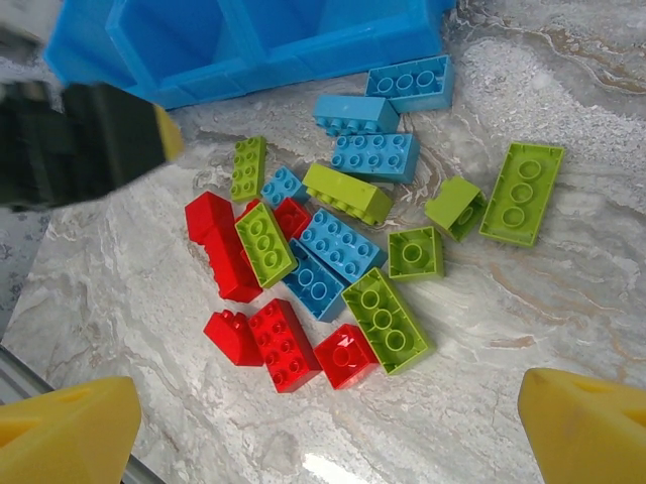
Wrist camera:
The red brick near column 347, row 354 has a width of 35mm.
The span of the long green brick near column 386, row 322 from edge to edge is 34mm.
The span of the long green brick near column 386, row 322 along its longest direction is 62mm.
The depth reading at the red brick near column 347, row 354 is 262mm.
